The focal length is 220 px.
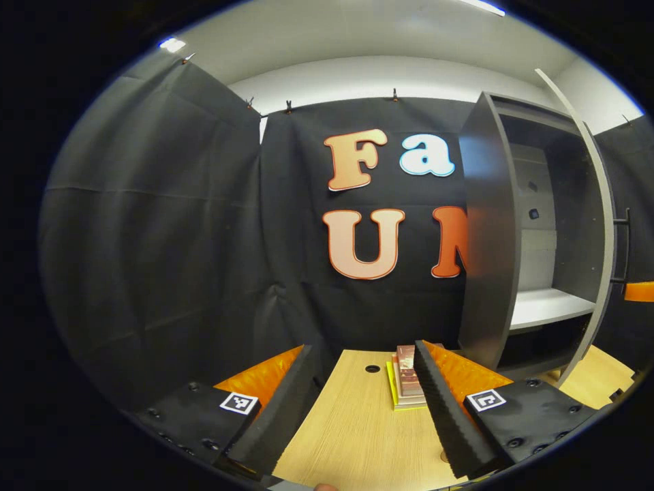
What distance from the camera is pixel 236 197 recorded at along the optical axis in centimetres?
77.9

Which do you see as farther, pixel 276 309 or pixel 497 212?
pixel 276 309

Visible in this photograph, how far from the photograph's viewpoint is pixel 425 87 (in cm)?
74.9

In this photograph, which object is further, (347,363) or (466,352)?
(347,363)

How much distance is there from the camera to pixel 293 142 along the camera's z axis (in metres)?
0.914

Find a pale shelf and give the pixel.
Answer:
(550, 307)

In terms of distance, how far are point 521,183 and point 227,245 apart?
1.073 m

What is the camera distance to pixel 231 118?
707 millimetres

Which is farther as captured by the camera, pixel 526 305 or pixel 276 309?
pixel 276 309

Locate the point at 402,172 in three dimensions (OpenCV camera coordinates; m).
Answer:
(0.291, -0.329, 0.779)

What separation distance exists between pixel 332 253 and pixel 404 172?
18.44 inches

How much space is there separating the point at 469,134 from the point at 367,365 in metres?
0.980

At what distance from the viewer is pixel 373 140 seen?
0.810m

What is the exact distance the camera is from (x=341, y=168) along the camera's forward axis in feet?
2.804

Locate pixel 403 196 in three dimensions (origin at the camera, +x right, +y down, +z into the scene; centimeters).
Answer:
(29.1, -21.6, 78.2)

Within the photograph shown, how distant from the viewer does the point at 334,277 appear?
0.886 metres

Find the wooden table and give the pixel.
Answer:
[355,429]

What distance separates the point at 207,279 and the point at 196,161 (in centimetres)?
43.3

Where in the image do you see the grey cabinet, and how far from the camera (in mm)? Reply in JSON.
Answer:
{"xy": [492, 232], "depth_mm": 420}

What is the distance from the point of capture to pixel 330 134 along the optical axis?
0.871 meters
